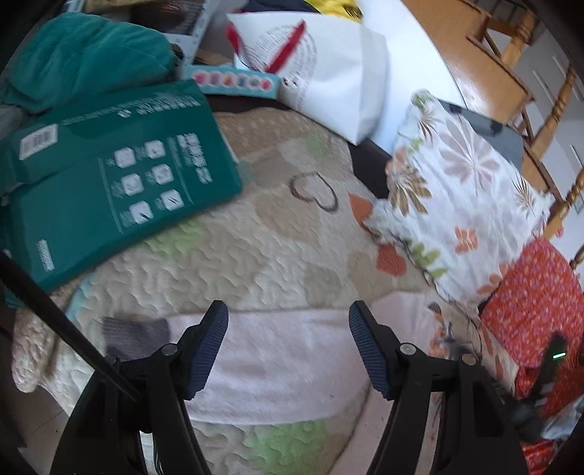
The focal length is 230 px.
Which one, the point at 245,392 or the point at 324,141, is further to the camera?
the point at 324,141

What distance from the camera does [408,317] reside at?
13.74 inches

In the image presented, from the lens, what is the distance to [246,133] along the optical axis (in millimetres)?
368

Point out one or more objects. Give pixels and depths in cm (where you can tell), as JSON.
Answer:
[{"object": "green box", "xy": [109, 190], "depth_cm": 17.2}, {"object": "white paper bag", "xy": [328, 80], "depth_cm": 40.0}, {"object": "floral pillow", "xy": [456, 204], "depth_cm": 38.8}, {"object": "teal cloth", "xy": [84, 54]}, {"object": "quilted bed cover", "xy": [255, 249], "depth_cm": 28.2}]

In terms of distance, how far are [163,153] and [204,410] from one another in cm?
27.4

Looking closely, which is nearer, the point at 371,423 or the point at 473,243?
the point at 371,423

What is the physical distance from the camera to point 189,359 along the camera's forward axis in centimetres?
6.8

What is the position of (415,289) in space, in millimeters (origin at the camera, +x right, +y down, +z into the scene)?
(255, 91, 397)

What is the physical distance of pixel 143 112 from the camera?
20.0 centimetres

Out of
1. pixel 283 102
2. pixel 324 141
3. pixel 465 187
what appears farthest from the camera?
pixel 324 141

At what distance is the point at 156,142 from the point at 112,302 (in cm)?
18.4

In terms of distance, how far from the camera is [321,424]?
0.181m

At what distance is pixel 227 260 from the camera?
25.3cm

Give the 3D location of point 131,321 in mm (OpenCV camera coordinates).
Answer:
(-147, 71, 163)

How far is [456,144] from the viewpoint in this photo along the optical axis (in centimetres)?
36.7

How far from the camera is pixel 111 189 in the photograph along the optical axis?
6.83 inches

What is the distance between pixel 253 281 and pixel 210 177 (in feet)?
0.458

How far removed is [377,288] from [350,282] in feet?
0.206
